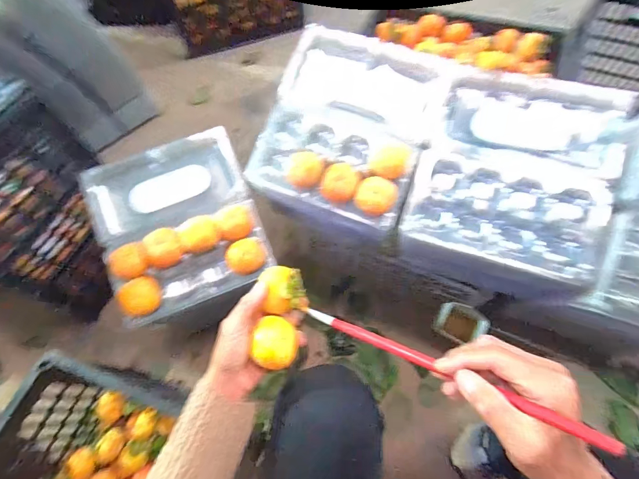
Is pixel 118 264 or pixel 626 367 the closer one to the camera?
pixel 118 264

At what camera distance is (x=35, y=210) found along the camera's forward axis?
2.128 ft

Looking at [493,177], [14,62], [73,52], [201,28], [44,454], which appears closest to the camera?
[493,177]

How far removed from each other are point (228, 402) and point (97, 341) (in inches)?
25.56

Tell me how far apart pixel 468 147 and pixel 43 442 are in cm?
88.8

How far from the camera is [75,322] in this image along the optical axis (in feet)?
2.603

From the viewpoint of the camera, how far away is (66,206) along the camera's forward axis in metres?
0.697

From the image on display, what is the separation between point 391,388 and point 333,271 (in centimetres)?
30.3

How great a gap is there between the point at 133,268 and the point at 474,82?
638mm

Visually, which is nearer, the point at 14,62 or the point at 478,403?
the point at 478,403

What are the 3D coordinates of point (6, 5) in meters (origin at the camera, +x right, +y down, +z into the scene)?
(-0.738, -0.552, 0.789)

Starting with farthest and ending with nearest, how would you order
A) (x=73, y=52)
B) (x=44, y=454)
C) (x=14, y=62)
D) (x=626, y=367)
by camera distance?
1. (x=73, y=52)
2. (x=14, y=62)
3. (x=626, y=367)
4. (x=44, y=454)

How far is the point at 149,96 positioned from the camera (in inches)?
43.22

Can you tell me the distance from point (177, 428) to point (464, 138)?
0.577 metres

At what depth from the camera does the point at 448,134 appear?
0.559 metres

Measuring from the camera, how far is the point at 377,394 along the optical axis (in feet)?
2.369

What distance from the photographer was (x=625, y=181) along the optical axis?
0.459 meters

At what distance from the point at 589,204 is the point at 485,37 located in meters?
0.602

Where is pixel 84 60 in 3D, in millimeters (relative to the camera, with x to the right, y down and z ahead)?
(-665, -508, 947)

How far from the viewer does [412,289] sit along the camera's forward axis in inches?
30.56

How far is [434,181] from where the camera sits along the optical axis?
0.532 metres

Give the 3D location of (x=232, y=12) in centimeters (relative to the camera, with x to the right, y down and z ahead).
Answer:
(-31.9, -83.6, 123.2)

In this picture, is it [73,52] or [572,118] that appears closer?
[572,118]
